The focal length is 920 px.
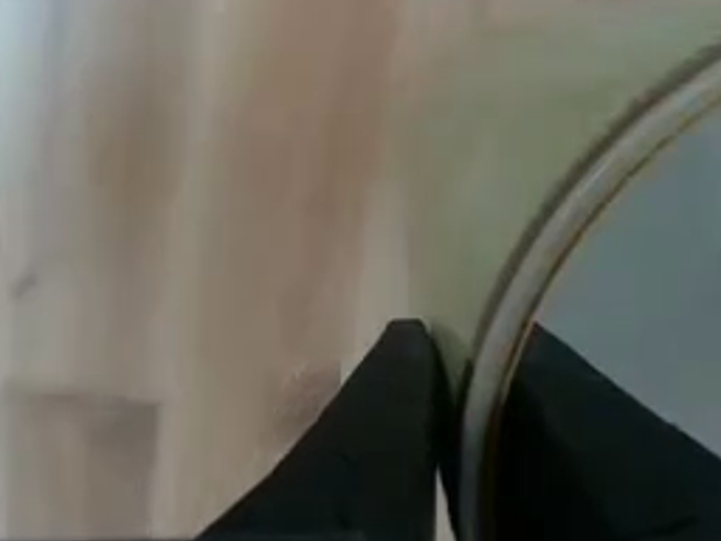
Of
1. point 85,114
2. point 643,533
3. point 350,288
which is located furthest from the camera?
point 350,288

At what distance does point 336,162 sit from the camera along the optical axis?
217mm

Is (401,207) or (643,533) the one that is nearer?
(643,533)

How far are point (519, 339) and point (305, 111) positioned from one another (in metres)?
0.131

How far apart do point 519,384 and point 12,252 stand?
15.7 centimetres

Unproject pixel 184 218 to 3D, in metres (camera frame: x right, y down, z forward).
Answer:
(-0.041, -0.013, 0.215)

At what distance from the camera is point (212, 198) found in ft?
0.706

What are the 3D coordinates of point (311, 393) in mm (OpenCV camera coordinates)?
(-12, 30, 232)

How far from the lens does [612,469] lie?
0.228 feet

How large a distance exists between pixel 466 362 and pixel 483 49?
0.434 ft

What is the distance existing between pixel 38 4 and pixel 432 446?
160mm

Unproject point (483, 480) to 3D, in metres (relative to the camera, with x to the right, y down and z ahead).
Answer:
(0.012, 0.020, 0.091)

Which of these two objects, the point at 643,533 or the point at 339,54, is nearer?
the point at 643,533

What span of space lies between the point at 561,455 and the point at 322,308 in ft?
0.512

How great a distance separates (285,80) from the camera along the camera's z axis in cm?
21.0

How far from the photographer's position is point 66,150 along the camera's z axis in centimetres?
20.7

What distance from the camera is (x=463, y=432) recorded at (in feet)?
0.298

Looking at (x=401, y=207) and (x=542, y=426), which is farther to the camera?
(x=401, y=207)

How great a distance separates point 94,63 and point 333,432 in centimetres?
15.1

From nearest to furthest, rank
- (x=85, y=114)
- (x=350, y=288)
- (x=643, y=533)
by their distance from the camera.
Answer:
(x=643, y=533) → (x=85, y=114) → (x=350, y=288)

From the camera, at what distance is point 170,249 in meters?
0.217

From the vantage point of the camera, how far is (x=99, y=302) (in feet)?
0.716

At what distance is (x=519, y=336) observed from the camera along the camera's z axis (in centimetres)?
9.3
